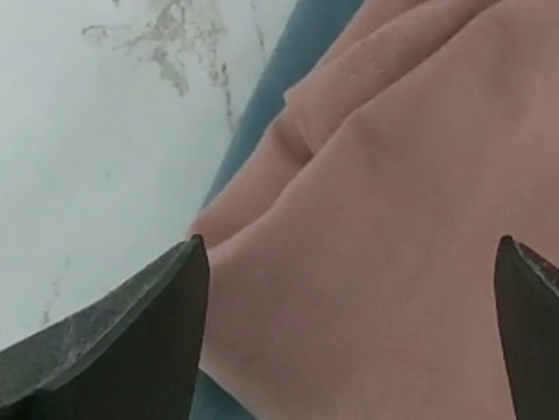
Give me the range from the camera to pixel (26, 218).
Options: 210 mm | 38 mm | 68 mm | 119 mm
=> 210 mm
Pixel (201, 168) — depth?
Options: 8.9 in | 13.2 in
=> 8.9 in
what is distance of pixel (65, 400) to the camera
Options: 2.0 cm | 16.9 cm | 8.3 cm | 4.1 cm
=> 8.3 cm
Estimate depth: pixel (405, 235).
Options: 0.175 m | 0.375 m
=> 0.175 m
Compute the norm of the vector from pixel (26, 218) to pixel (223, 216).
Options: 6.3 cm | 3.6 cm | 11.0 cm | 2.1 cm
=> 6.3 cm
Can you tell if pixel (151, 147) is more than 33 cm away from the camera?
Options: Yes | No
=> No
